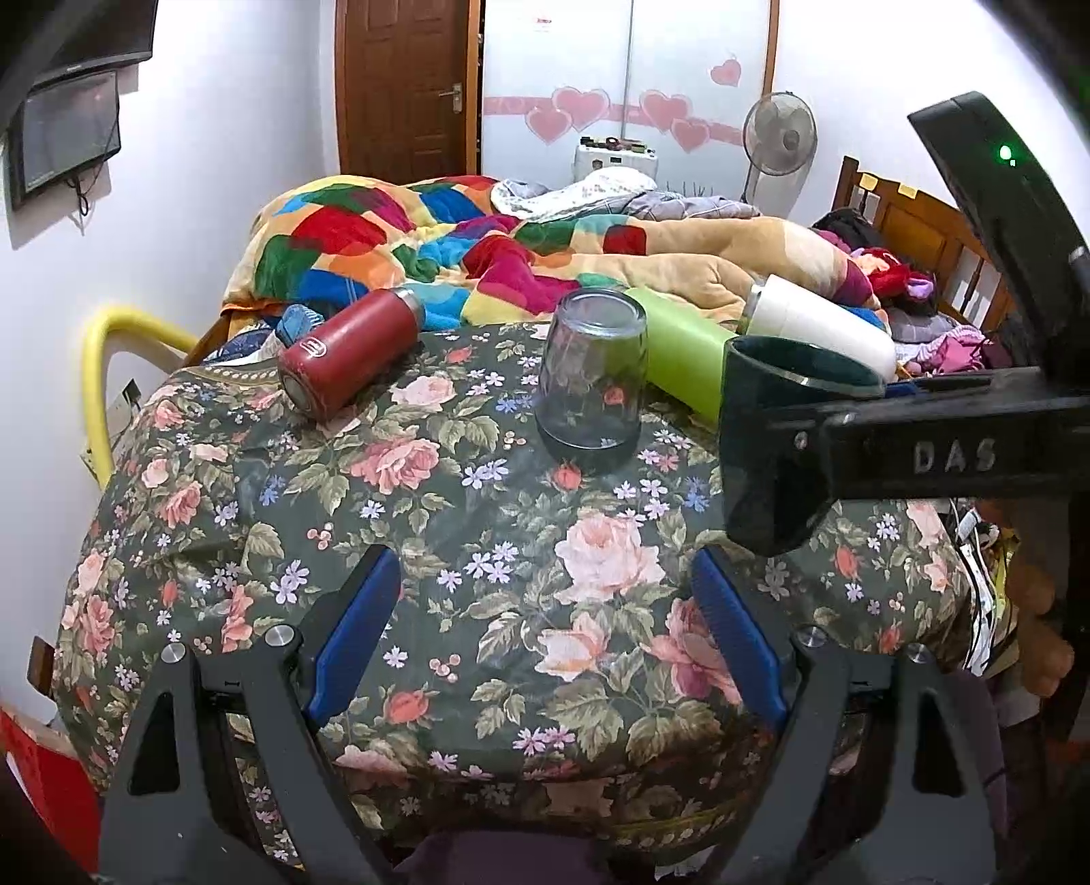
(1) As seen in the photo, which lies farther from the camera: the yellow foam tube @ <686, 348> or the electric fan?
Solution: electric fan
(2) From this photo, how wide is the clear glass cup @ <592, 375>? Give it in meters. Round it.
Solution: 0.06
